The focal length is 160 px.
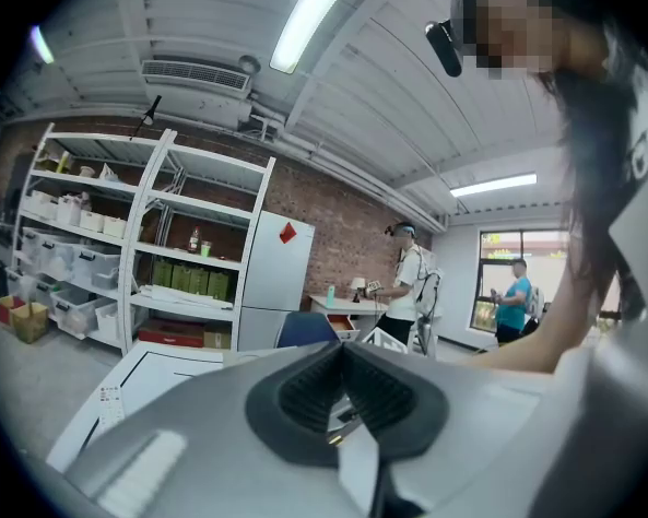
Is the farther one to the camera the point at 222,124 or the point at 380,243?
the point at 380,243

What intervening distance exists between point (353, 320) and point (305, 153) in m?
2.54

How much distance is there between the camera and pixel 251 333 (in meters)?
1.36

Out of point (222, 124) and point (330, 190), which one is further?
point (330, 190)

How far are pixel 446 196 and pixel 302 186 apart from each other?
2.63 meters

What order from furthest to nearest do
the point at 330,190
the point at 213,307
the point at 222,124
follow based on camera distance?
the point at 330,190
the point at 222,124
the point at 213,307

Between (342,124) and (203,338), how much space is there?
2.77 metres

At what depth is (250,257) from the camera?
1.35m

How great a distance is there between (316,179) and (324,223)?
0.65 m

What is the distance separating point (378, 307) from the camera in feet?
7.48

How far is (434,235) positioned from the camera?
358.6 centimetres

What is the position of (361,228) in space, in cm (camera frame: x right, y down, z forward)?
(60.1, -49.2, 261.1)

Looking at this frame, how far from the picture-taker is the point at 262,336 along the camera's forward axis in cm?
140.6

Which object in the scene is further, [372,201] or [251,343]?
[372,201]

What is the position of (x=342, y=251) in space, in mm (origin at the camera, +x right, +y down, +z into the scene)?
(279, -108, 2466)

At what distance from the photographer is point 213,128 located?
147.9 cm

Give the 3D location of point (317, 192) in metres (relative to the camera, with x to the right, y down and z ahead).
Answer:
(-0.100, -0.939, 2.252)

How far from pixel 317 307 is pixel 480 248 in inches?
142.72

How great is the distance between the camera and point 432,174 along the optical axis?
1944 millimetres

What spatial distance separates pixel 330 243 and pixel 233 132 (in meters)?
1.92

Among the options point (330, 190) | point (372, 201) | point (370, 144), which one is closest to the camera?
point (370, 144)

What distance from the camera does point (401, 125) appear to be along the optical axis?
147.1 centimetres

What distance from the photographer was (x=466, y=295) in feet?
9.08
